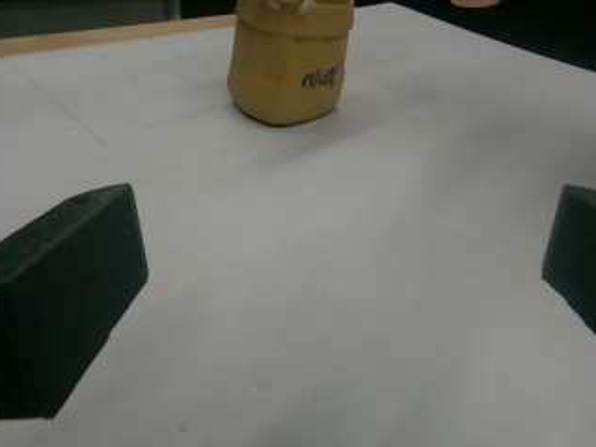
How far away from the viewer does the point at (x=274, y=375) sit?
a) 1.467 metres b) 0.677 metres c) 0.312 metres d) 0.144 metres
d)
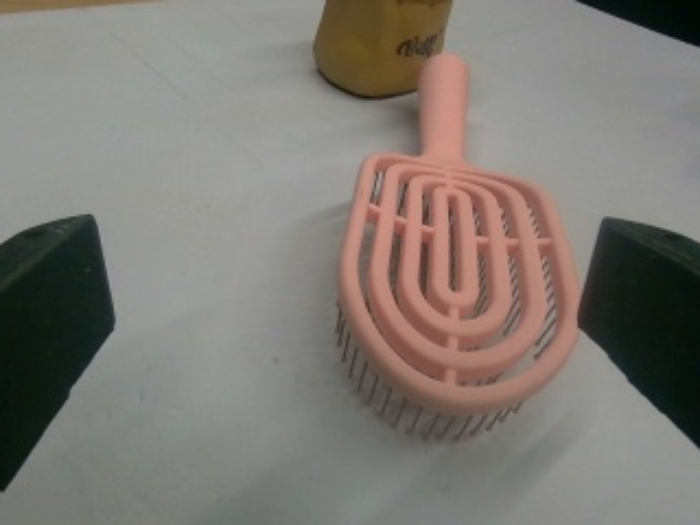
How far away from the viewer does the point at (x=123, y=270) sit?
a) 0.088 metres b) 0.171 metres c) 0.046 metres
b)
